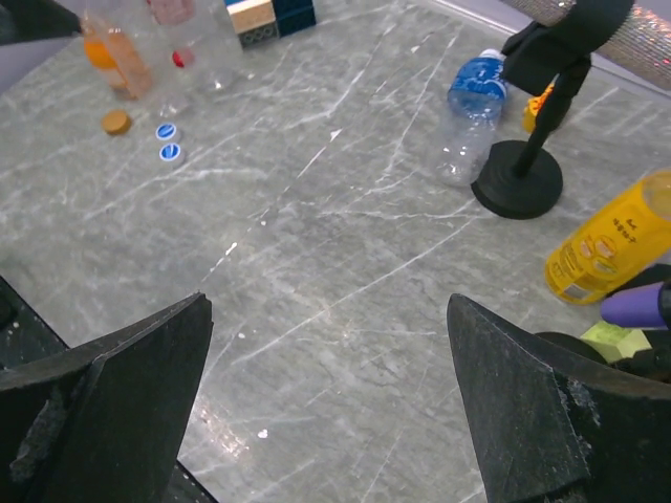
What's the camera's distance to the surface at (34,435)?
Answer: around 6.6 centimeters
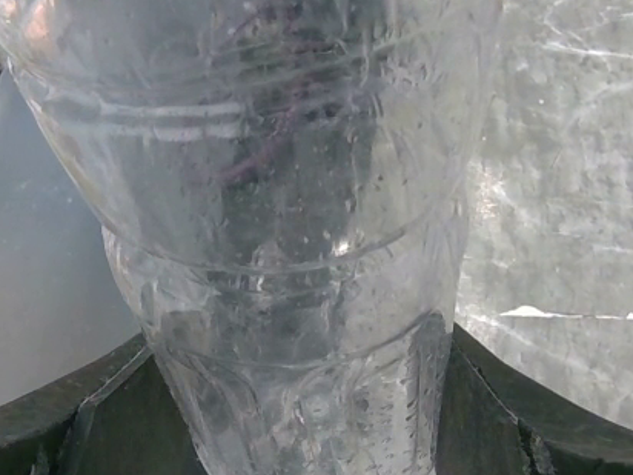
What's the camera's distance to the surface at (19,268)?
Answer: around 56.3 centimeters
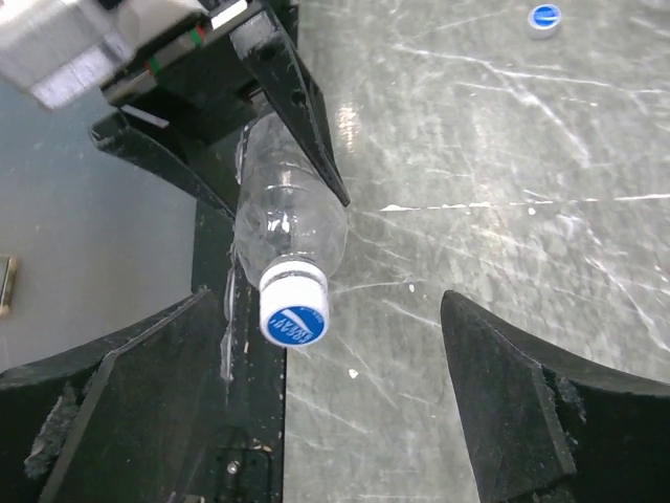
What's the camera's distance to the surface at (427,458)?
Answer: around 39.3 centimeters
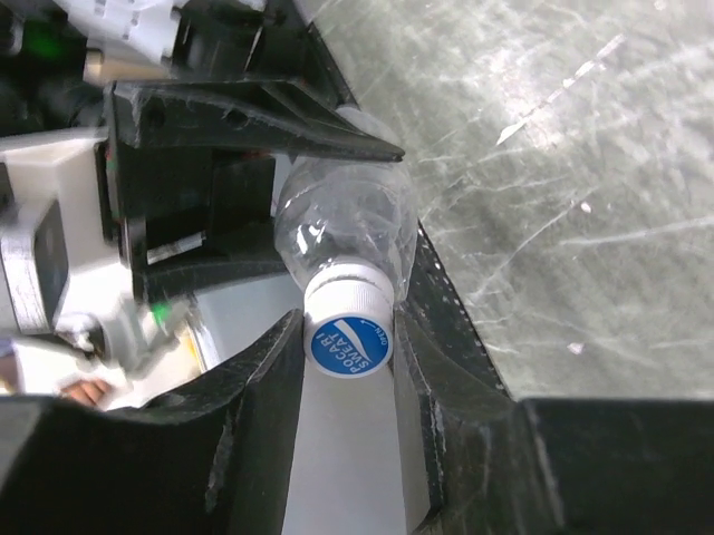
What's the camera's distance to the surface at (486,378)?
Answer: around 38.8 centimeters
